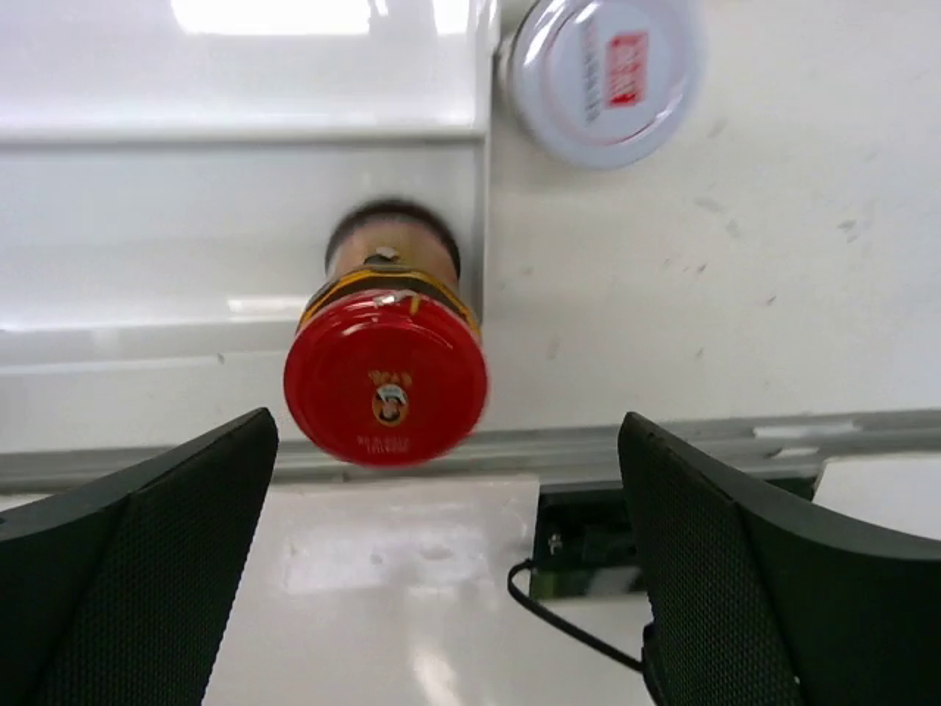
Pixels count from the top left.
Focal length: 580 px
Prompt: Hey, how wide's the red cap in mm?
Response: 63

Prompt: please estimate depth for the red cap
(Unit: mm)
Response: 179

